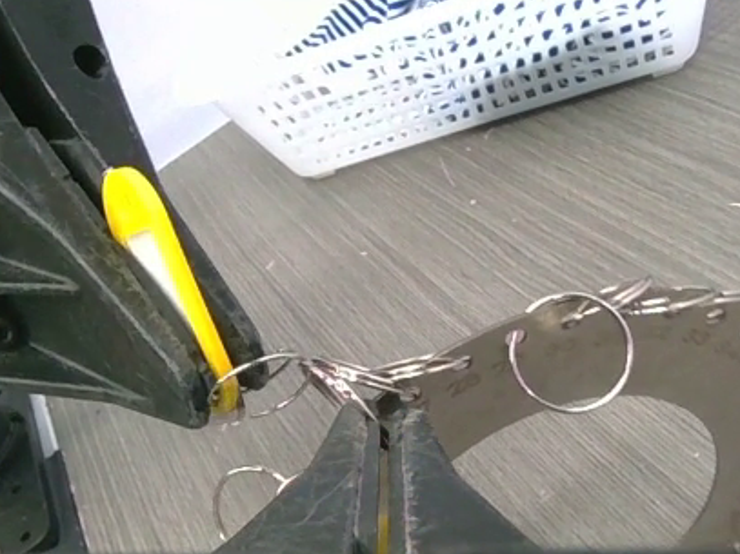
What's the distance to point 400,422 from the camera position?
About 0.128 metres from the camera.

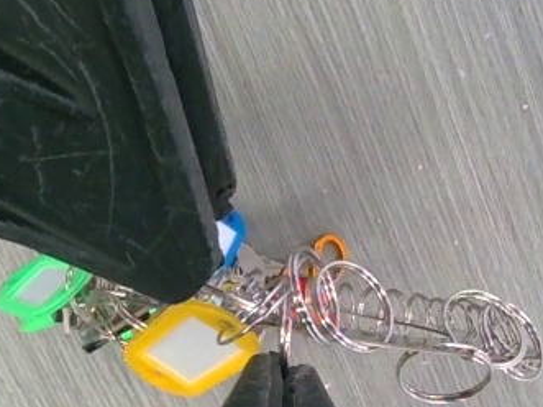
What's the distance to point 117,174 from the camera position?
About 0.101 metres from the camera.

